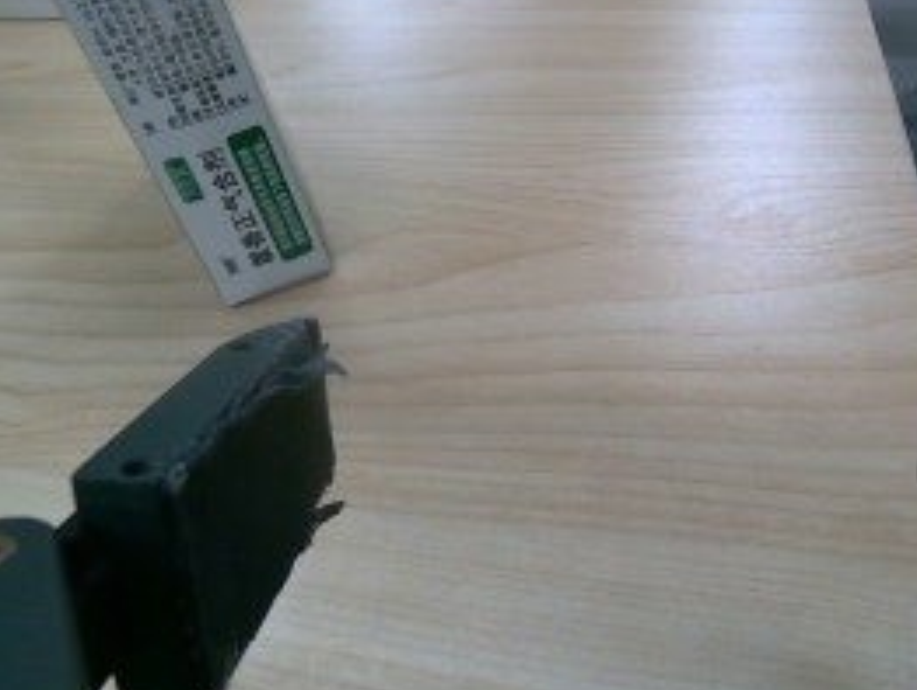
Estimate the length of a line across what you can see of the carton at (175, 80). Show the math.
Physical size ≈ 2.8 cm
Edges: (118, 109), (243, 47)
Size in the image = √((243 − 118)² + (109 − 47)²) = 140 px
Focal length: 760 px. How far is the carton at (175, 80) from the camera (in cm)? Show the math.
Distance = focal length × physical size / size in the image = 760 × 2.8 / 140 = 15.2 cm
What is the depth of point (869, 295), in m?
0.182
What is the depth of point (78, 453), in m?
0.160
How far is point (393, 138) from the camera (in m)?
0.247
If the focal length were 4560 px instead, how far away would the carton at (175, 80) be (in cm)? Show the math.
Distance = focal length × physical size / size in the image = 4560 × 2.8 / 140 = 91.2 cm
